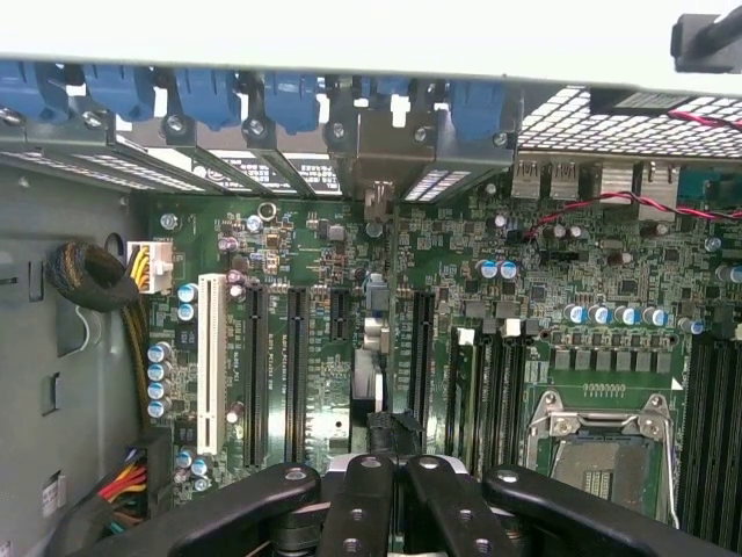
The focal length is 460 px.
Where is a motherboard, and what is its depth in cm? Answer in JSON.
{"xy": [535, 351], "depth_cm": 23.0}
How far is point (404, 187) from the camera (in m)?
0.17
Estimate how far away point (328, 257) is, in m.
0.23
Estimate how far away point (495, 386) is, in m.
0.23
